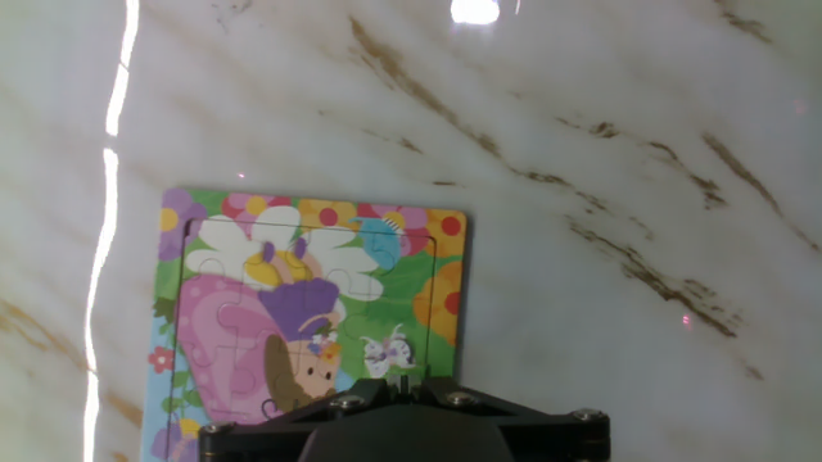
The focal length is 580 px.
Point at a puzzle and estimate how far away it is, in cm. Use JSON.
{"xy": [310, 284], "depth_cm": 27.5}
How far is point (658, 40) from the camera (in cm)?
26.5
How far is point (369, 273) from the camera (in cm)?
27.2
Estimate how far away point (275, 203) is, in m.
0.28
